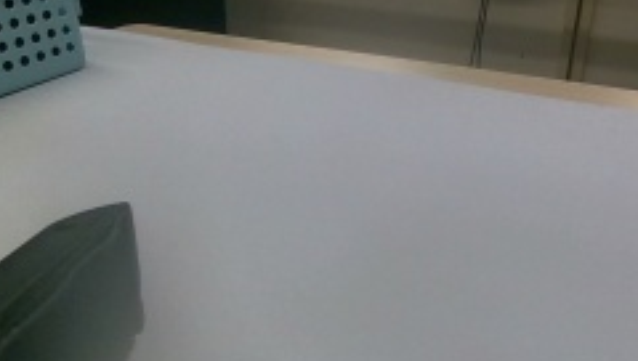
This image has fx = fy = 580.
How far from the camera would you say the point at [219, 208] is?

12.4 in

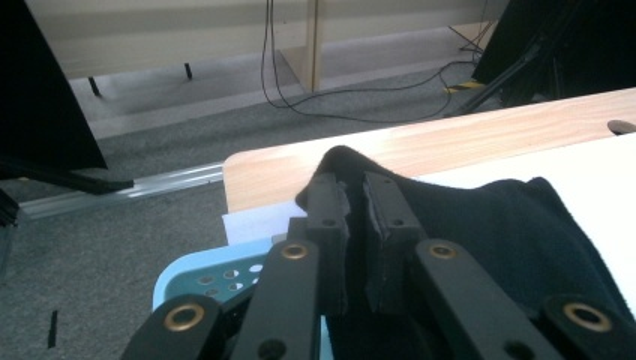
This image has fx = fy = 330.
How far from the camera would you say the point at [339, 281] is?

3.1 in

